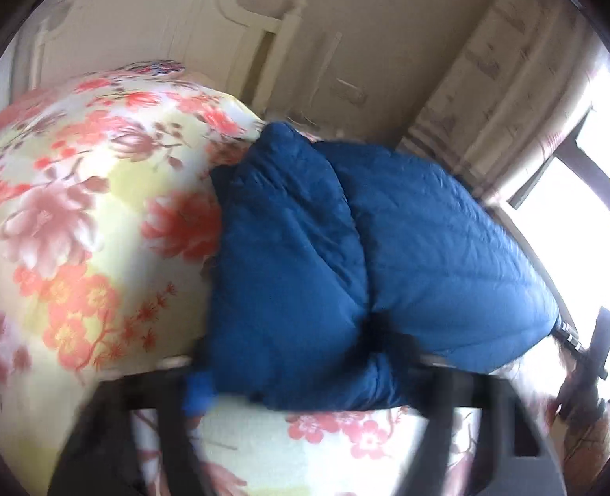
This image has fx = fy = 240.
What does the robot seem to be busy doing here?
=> Handling or folding a quilted garment
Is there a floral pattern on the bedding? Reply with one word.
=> Yes
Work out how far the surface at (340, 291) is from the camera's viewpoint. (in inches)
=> 4.9
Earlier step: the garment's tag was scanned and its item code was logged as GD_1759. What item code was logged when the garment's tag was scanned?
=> GD_1759
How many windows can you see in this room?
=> One
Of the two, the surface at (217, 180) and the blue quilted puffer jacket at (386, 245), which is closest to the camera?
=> blue quilted puffer jacket at (386, 245)
